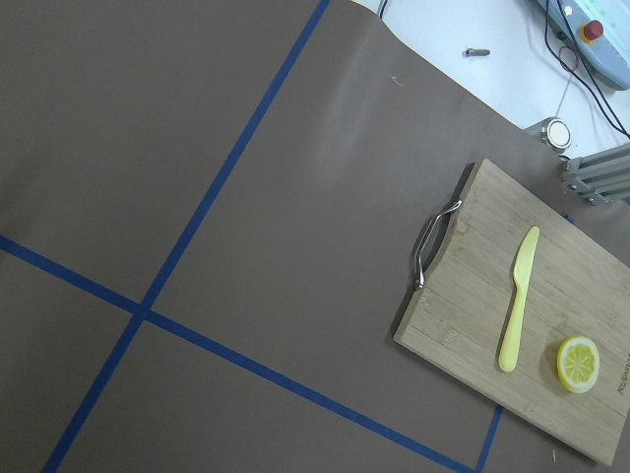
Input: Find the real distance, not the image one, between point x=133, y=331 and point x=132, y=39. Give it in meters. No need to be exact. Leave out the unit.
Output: 0.27
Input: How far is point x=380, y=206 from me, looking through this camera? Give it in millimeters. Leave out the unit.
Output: 503
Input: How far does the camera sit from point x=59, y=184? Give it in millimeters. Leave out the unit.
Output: 402
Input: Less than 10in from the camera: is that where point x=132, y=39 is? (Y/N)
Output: N
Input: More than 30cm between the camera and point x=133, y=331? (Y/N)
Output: Y
